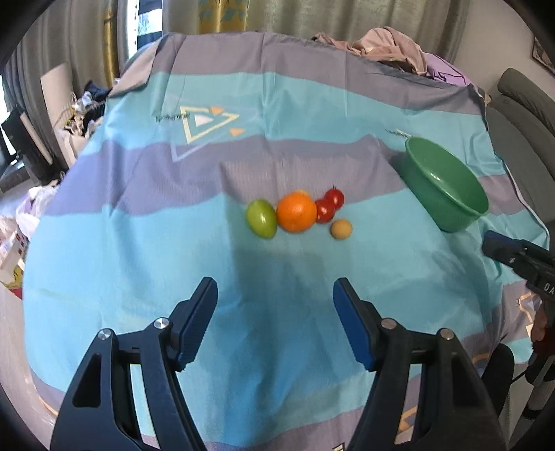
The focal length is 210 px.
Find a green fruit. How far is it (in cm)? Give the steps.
Position in the image: (260, 219)
Endpoints: (261, 199), (261, 237)
Apparent span = 237 − 199 = 38 px
Physical span ≈ 4.2 cm
Distance from the camera = focal length × physical span ÷ apparent span = 210 × 4.2 ÷ 38 = 23.2 cm
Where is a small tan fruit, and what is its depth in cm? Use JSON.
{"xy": [341, 228], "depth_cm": 23.9}
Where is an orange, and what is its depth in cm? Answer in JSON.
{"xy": [297, 212], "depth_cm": 22.4}
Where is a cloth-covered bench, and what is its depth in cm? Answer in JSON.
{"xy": [138, 243], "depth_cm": 19.8}
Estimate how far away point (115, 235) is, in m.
0.192
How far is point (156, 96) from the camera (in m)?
0.367
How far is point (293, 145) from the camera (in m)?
0.336
